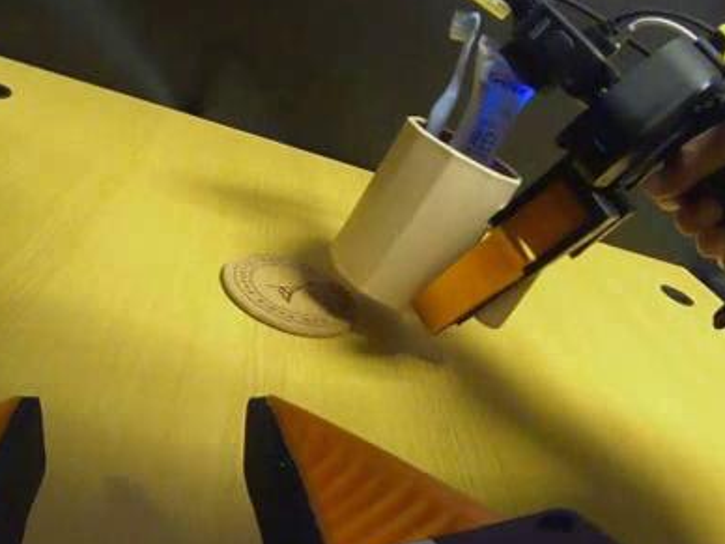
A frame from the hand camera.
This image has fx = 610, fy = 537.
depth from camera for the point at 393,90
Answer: Somewhere near 64.4cm.
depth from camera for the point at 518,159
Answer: Somewhere near 71.7cm.
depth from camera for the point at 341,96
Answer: Somewhere near 64.2cm.
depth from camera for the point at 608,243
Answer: Somewhere near 85.2cm.
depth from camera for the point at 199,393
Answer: Somewhere near 26.9cm.
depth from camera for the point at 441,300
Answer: Somewhere near 34.6cm.
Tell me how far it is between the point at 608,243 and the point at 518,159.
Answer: My estimate is 25.0cm.
